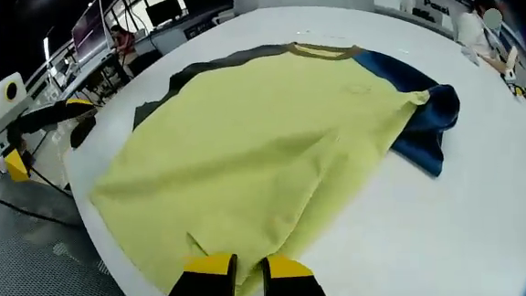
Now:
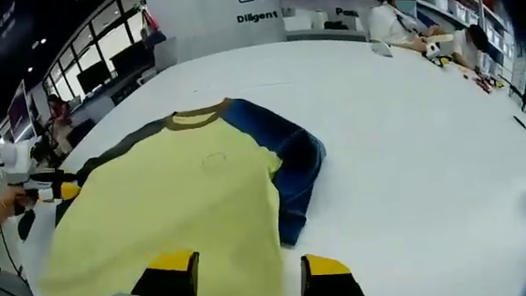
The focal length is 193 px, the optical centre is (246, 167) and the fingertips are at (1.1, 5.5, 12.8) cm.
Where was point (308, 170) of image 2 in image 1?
[449, 116]
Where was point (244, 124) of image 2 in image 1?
[379, 71]
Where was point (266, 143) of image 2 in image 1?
[404, 90]
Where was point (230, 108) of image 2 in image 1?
[362, 54]
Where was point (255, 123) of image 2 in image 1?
[389, 73]
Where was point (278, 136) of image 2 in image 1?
[414, 87]
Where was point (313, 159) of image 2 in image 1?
[457, 112]
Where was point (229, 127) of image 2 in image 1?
[364, 69]
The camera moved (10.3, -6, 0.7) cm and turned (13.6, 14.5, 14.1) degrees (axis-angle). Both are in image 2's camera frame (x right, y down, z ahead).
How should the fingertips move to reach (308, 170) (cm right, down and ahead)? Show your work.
Match in image 1: (449, 116)
Lens distortion: too large to triangulate
Depth ≈ 14.6 cm
Right of the camera ≈ 4.9 cm
Down from the camera ≈ 0.2 cm
Offset = (right, down, depth) - fingertips = (4.9, 0.2, 14.6) - (1.1, 5.5, 12.8) = (3.8, -5.3, 1.8) cm
Between the fingers? no
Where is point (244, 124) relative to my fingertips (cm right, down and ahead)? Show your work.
Match in image 1: (379, 71)
Lens distortion: too large to triangulate
Depth ≈ 26.8 cm
Right of the camera = (x - centre x) * depth / focal length = (244 - 246) * 26.8 / 193 = -0.3 cm
Down from the camera = (y - centre y) * depth / focal length = (124 - 167) * 26.8 / 193 = -6.0 cm
Offset = (right, down, depth) - fingertips = (-0.3, -6.0, 26.8) - (1.1, 5.5, 12.8) = (-1.4, -11.5, 14.0) cm
Between the fingers? no
